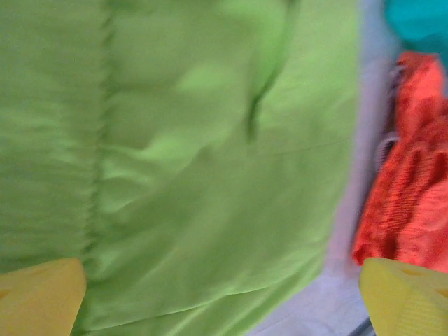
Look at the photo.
(1) how far forward along the approach axis is the green fabric at (171, 220) relative to the finger tips
Tell me briefly.
Solution: 4.3 cm ahead.
(2) how far left-right is the green fabric at (171, 220) relative to the hand
Tell me briefly.
Solution: Estimate: 2.4 cm left.
